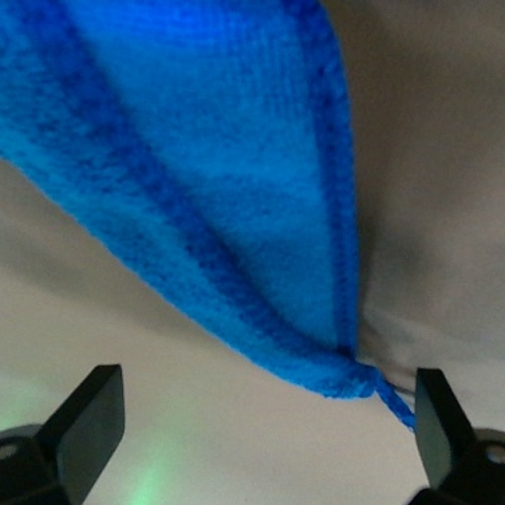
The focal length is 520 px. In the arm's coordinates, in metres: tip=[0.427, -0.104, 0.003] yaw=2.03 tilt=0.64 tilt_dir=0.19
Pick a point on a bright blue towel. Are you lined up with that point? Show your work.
Bright blue towel: at (110, 26)
Spot straight below the gripper: (281, 354)
Gap right in the picture ≈ -0.018 m
Gap up in the picture ≈ 0.118 m
Picture right, in the arm's axes = (cos(yaw), sin(yaw)) = (cos(2.03), sin(2.03)) = (-0.443, 0.896)
Picture up, in the arm's axes = (-sin(yaw), cos(yaw)) = (-0.896, -0.443)
Move = gap right × picture right + gap up × picture up = -0.018 × (-0.443, 0.896) + 0.118 × (-0.896, -0.443) = (-0.098, -0.068) m
Goal = tip + move = (0.427, -0.104) + (-0.098, -0.068) = (0.329, -0.172) m
Distance to move = √((-0.098)² + (-0.068)²) = 0.119 m
Lined up (within 0.02 m)? 0.119 ≥ 0.02, so no
